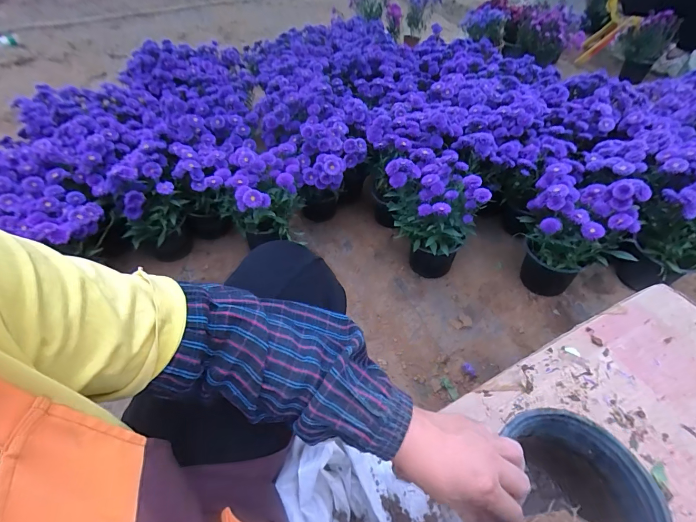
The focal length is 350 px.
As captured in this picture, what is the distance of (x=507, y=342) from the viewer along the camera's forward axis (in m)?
0.86

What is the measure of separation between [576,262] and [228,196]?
2.908 feet

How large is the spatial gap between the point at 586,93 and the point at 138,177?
1.42 metres

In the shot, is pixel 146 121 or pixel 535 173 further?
pixel 146 121

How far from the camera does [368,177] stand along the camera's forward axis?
3.906 feet

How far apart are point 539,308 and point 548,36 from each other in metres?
1.72

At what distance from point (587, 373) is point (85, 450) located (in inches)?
25.27

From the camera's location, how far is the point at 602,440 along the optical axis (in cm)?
37.4

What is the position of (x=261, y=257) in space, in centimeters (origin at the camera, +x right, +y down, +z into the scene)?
(-11.9, -0.5, 48.3)

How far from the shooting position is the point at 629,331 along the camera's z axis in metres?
0.61

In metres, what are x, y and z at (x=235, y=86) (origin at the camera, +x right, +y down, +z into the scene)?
(-0.405, -0.628, 1.265)

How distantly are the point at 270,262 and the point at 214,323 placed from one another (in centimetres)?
17.9

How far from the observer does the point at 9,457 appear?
0.17 meters

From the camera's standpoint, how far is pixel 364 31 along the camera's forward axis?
1896mm

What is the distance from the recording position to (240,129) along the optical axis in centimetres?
104.5

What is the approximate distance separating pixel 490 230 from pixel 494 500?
1027 mm

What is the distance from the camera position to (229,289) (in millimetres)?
347

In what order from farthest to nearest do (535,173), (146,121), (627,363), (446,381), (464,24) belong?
(464,24) → (146,121) → (535,173) → (446,381) → (627,363)

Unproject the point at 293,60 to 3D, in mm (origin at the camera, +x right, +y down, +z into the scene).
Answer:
(-222, -818, 1431)

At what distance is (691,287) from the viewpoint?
0.96m

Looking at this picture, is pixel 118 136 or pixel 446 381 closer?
pixel 446 381

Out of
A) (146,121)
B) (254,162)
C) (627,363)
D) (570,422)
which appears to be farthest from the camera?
(146,121)
